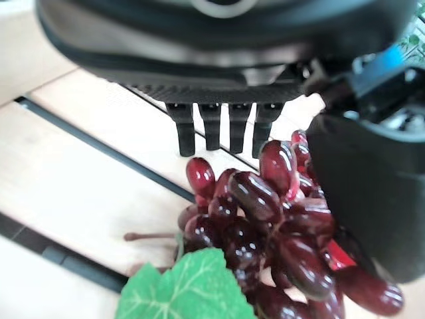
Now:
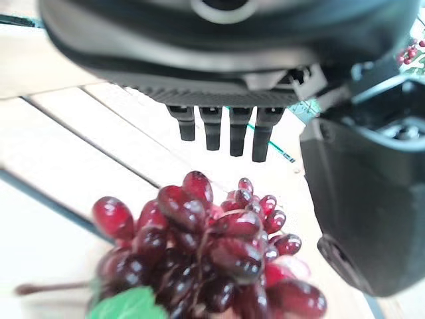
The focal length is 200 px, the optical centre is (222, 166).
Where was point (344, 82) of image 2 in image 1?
on the gripper
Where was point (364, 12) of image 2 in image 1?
on the gripper
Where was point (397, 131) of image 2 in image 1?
on the gripper
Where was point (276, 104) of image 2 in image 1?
on the gripper
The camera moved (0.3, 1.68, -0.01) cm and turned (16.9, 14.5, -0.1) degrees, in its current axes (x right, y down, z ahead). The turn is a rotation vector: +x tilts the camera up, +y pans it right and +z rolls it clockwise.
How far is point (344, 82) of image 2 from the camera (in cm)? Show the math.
Same point in image 1: it moves with the camera, so can't triangulate
Estimated depth ~ 5.6 cm
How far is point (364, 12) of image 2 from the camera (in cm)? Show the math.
Same point in image 1: it moves with the camera, so can't triangulate
Estimated depth ~ 4.1 cm
